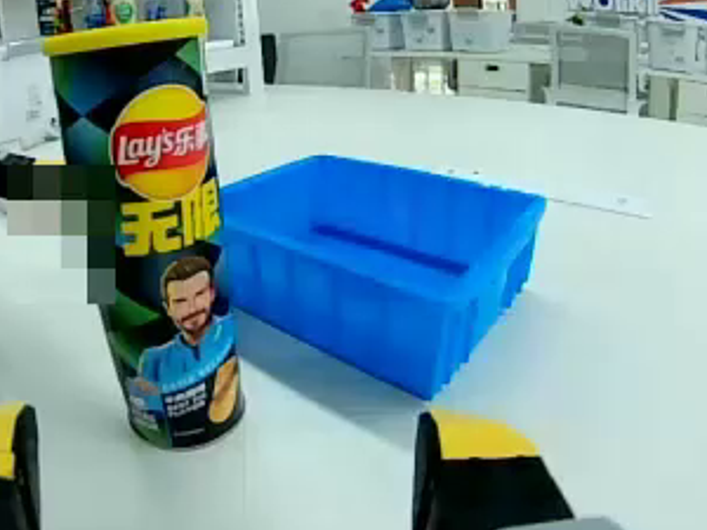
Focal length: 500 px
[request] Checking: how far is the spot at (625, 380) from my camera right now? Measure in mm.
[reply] Approximately 279 mm.
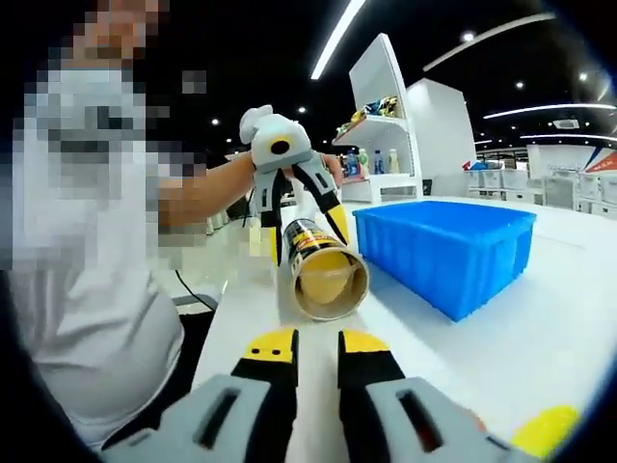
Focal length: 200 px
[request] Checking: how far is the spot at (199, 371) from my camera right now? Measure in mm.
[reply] Approximately 107 mm.
